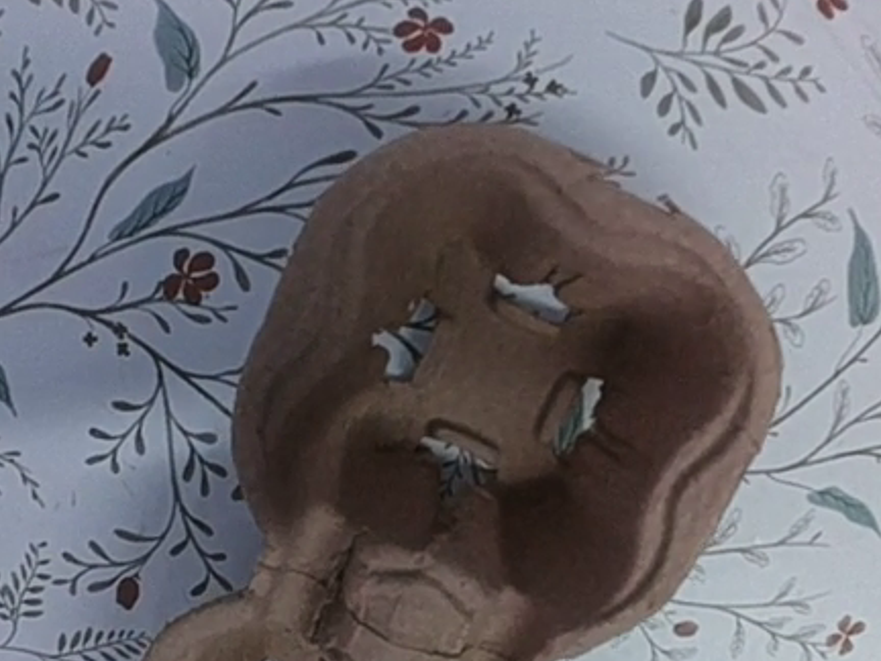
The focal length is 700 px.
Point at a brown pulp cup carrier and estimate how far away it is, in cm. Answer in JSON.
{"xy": [406, 600], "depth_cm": 14.3}
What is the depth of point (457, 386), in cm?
17.9
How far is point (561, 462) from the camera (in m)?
0.18
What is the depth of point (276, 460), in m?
0.14
